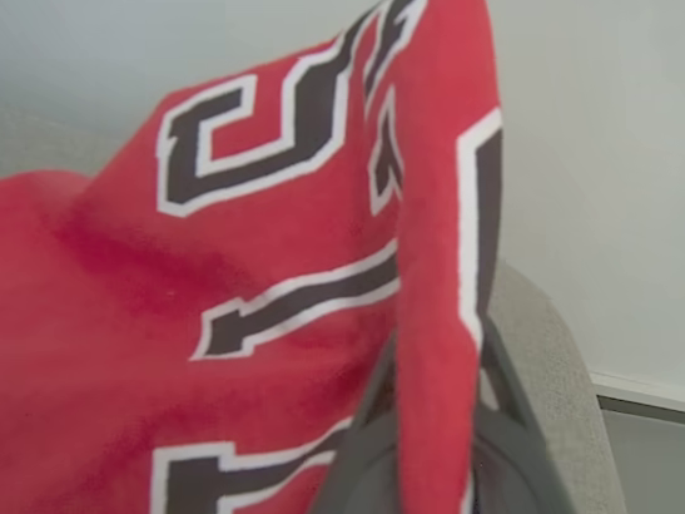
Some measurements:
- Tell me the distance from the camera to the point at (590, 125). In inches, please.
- 14 inches
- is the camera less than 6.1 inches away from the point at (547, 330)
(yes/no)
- no
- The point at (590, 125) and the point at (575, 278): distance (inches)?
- 6 inches
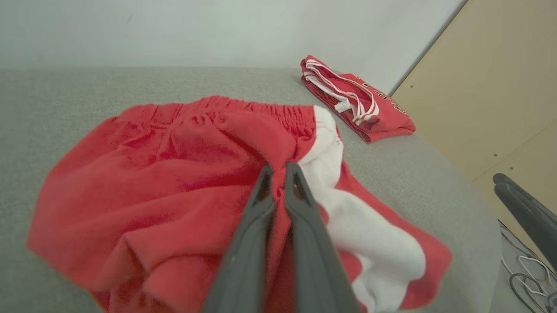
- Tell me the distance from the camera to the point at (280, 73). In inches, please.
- 19 inches
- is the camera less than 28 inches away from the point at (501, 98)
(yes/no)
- no
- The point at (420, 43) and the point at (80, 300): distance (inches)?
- 54 inches
